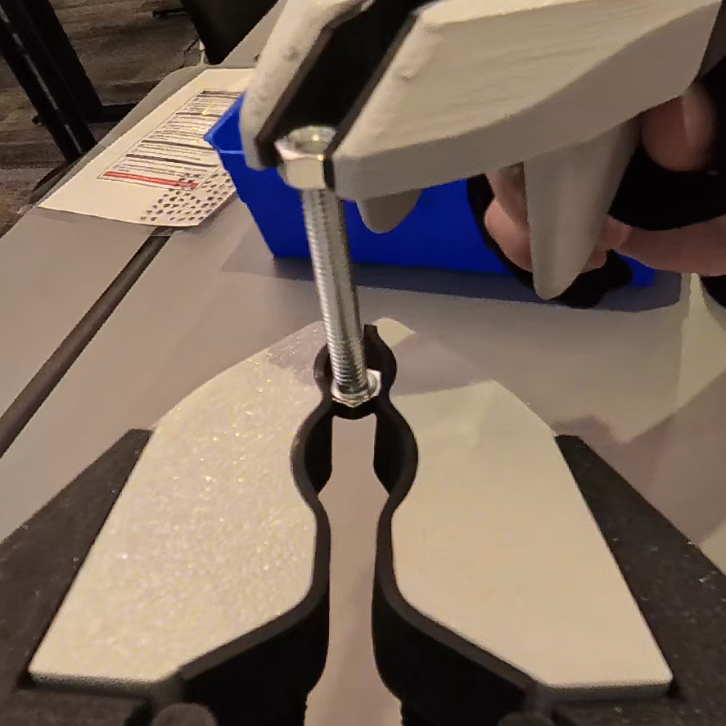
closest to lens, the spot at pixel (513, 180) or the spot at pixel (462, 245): the spot at pixel (513, 180)
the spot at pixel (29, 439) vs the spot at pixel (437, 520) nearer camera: the spot at pixel (437, 520)
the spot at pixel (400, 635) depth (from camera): 71 millimetres
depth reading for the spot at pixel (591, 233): 127 millimetres
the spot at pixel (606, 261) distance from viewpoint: 189 millimetres
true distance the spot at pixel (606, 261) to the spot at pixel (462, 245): 235 millimetres
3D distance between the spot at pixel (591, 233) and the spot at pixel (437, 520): 72 millimetres
